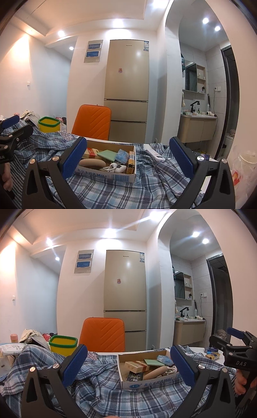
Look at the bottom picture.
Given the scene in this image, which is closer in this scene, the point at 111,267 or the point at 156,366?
the point at 156,366

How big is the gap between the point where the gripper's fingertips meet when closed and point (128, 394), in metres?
0.195

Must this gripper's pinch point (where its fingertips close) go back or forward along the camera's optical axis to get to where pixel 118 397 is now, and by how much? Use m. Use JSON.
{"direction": "forward", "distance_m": 0.068}

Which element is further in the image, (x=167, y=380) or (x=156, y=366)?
(x=156, y=366)

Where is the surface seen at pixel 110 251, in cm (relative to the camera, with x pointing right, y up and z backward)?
(-23.2, 84.4, -107.3)

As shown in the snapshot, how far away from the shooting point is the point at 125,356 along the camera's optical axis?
1.316 ft

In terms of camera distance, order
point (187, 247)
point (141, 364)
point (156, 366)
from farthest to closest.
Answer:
point (187, 247) > point (156, 366) > point (141, 364)

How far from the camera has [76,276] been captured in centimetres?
147.3

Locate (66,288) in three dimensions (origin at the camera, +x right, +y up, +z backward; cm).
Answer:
(-108.7, 49.2, -145.4)

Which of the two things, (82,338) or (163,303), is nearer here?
(82,338)

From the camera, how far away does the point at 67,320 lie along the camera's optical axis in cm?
148.9

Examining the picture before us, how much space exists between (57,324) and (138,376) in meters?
1.769

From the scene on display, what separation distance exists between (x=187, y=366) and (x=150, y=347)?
66.38 inches

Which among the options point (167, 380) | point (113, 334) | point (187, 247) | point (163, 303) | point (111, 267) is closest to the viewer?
point (167, 380)

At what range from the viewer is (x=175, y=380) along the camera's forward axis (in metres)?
0.234

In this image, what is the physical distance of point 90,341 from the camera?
70.4 centimetres

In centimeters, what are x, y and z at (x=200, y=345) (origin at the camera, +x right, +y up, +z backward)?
(160.1, -65.5, -168.9)

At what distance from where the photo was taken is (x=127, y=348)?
1.172 m

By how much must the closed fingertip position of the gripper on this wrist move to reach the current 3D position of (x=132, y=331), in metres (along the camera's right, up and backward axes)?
(0.057, -0.148, -1.046)

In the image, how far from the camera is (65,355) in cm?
33.0

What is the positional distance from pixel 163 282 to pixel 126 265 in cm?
58.8

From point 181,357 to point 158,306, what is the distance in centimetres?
140.3

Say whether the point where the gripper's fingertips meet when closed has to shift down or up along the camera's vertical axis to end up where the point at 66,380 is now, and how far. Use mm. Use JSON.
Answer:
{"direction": "down", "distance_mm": 19}

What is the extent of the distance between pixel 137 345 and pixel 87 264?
1.570 meters

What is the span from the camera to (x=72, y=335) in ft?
4.984

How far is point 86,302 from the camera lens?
5.051ft

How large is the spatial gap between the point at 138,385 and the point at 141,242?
227.3cm
